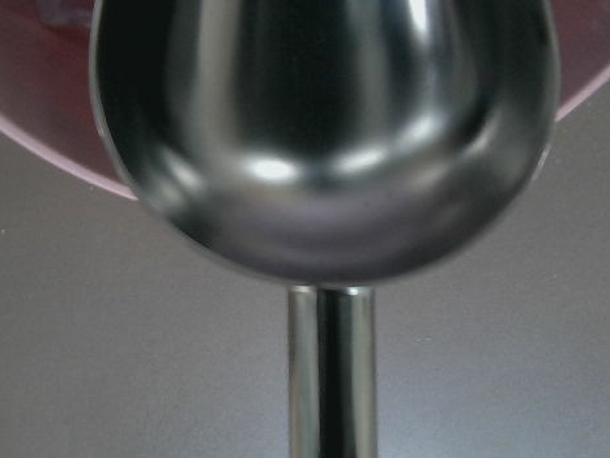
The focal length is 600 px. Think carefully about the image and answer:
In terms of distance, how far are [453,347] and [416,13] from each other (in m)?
0.23

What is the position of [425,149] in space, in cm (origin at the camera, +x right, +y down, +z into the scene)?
(2.4, -1.6, 12.0)

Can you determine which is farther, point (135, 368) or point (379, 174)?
point (135, 368)

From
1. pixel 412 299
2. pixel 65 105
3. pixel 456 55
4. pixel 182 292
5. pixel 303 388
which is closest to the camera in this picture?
pixel 303 388

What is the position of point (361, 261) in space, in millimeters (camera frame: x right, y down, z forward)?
(10, 6, 113)

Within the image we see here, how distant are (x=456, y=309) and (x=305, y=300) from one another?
0.22m

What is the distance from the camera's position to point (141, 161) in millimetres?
113

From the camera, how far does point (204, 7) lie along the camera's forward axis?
11.4cm

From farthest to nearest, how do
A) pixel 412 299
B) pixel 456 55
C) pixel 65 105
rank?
pixel 412 299
pixel 65 105
pixel 456 55

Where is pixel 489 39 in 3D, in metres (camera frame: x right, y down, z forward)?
(0.037, -0.038, 0.123)

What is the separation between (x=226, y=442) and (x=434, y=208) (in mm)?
241

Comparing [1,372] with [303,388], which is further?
[1,372]

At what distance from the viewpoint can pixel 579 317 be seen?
0.32m

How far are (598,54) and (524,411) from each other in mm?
251

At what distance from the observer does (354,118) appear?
0.12m

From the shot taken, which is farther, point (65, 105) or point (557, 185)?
point (557, 185)

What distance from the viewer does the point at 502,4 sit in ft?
0.41

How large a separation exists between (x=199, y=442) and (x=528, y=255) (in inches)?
7.51

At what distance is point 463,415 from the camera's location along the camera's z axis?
34.1 centimetres

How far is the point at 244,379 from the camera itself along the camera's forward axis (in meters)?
0.30

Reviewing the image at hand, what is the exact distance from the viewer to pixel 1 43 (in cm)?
13.8

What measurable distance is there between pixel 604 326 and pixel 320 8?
0.914 ft

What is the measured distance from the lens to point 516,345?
12.69 inches
